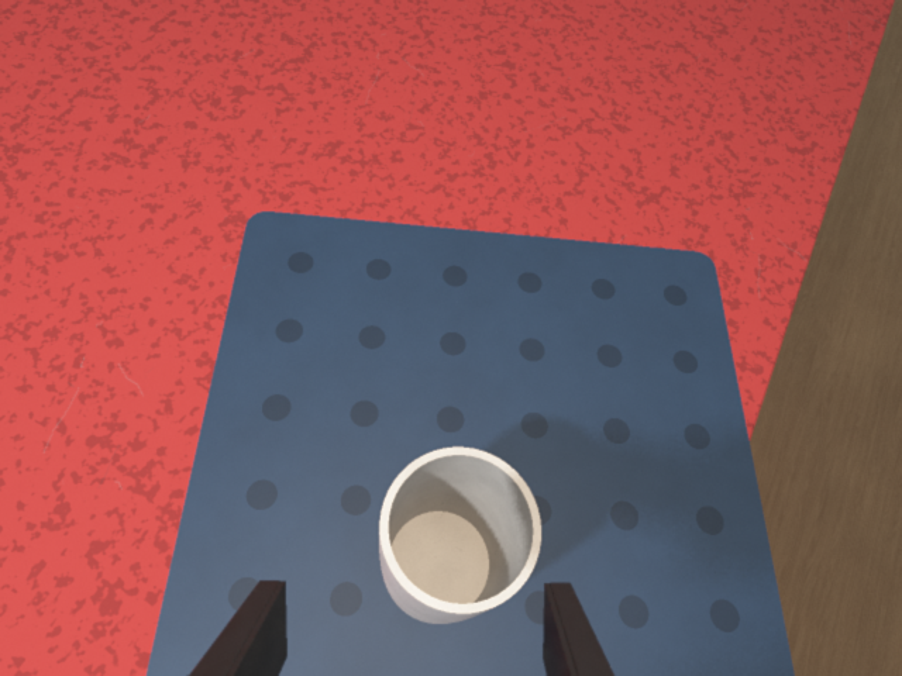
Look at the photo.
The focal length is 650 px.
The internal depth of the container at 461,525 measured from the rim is 10.9 cm.
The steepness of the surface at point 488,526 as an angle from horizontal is 87°.
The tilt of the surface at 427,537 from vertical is 90°.
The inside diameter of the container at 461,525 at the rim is 6.8 cm.
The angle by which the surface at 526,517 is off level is 88°.
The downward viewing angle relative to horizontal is 62°.
